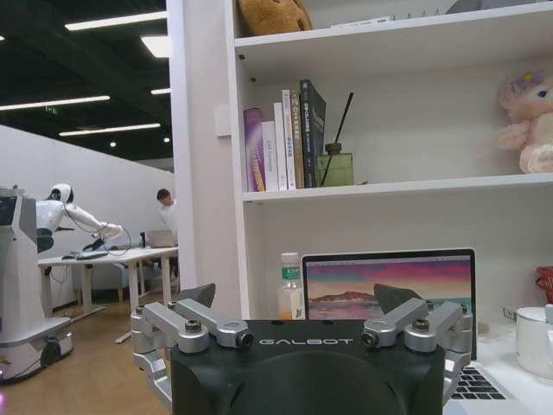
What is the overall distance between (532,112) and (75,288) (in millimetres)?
4701

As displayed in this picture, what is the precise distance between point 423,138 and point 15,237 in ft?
8.473

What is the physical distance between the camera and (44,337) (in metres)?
2.432

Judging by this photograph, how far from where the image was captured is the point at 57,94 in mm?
5923

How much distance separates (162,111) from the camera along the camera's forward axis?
6415mm

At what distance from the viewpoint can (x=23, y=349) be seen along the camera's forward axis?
2.241 meters

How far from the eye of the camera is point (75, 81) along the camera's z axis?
19.132 ft

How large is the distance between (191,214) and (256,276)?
29.6cm

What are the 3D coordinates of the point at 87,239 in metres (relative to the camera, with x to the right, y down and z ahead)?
(-2.483, 0.377, 4.416)

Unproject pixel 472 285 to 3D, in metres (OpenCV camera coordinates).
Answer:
(0.336, 0.128, 0.576)

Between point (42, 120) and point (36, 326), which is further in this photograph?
point (42, 120)

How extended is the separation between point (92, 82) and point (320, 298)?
638.8cm

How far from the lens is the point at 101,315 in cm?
372.5

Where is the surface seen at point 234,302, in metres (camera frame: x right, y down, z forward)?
(-0.123, 0.266, 0.987)

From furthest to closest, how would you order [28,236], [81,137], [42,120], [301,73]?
[81,137]
[42,120]
[28,236]
[301,73]

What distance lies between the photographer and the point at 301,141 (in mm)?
774

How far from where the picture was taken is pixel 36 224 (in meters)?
2.550

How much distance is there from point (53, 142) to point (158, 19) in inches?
85.26

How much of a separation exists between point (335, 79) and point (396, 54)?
0.182 meters

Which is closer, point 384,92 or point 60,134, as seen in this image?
point 384,92

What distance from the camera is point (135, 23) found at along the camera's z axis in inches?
184.93

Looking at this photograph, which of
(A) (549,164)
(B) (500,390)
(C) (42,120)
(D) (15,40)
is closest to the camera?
(B) (500,390)

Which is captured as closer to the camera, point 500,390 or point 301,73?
point 500,390
